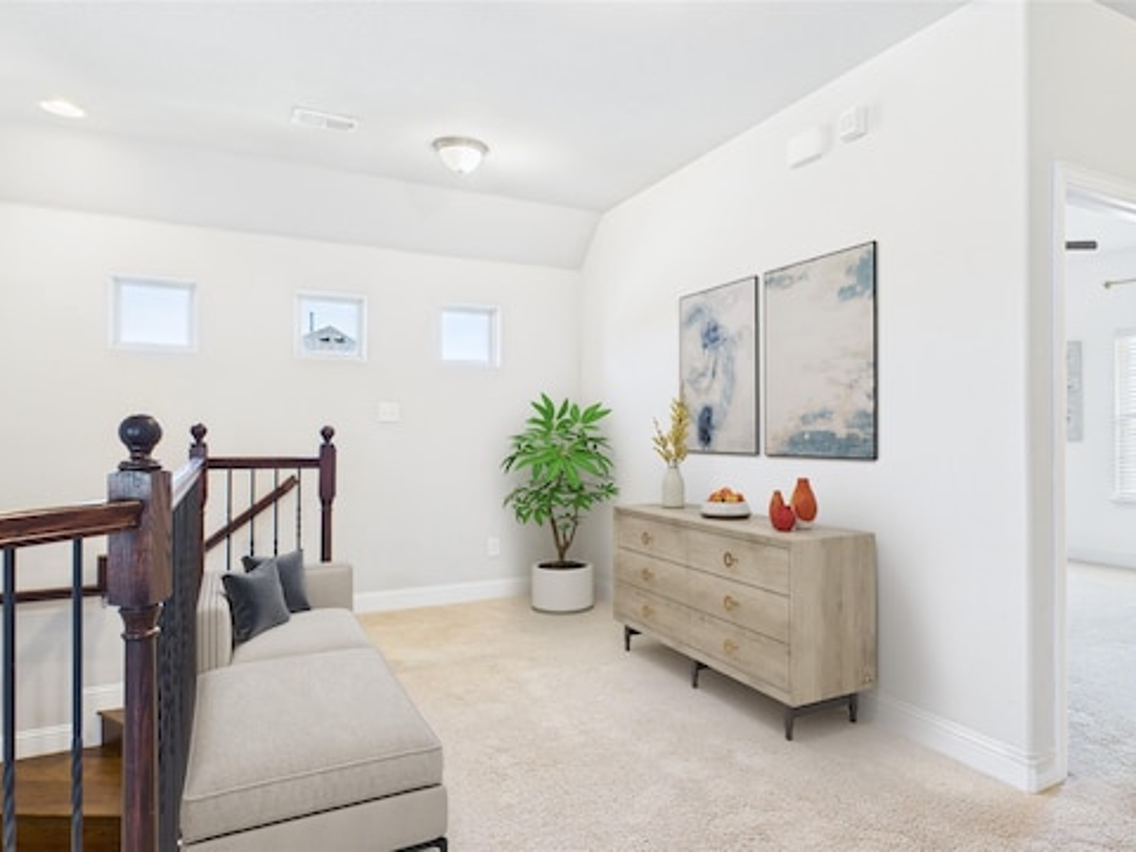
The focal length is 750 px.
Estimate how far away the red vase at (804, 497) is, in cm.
330.9
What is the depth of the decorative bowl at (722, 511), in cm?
364.6
